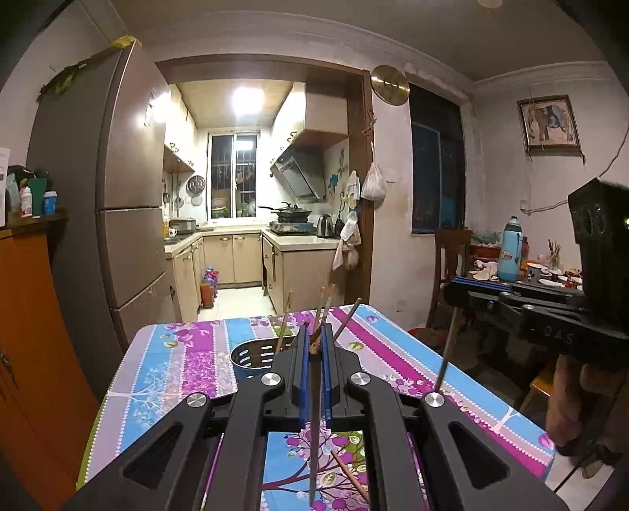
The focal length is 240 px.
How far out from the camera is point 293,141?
1.922 metres

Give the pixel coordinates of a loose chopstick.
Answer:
(350,476)

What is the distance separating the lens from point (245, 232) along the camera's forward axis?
10.013ft

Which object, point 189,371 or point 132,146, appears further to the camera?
point 132,146

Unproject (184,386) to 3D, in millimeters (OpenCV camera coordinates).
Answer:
(-263, 242, 402)

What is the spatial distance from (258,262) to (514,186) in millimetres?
3100

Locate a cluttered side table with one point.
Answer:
[523,271]

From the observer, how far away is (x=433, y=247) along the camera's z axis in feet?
6.100

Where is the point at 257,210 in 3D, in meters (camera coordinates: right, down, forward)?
(-0.851, -0.864, 3.530)

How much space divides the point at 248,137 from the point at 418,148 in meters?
2.614

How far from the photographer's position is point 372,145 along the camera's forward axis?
1.465 m

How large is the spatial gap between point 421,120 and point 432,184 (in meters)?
0.572

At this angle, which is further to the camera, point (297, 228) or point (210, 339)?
point (297, 228)

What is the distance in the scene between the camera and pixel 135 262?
2.600 feet

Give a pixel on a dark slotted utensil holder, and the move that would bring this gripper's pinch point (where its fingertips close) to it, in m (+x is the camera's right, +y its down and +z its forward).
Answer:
(252, 360), offset (-0.098, 0.112, 0.228)

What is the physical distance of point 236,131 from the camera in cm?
306.8

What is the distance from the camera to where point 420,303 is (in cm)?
194.0

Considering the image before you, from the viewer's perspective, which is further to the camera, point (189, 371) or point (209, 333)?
point (209, 333)

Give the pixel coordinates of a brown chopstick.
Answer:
[315, 432]

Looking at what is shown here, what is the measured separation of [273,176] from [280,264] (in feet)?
6.616

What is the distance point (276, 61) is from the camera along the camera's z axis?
1134mm

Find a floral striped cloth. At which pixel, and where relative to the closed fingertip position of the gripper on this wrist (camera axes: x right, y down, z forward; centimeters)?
[189, 366], offset (-28.2, 18.8, 33.7)
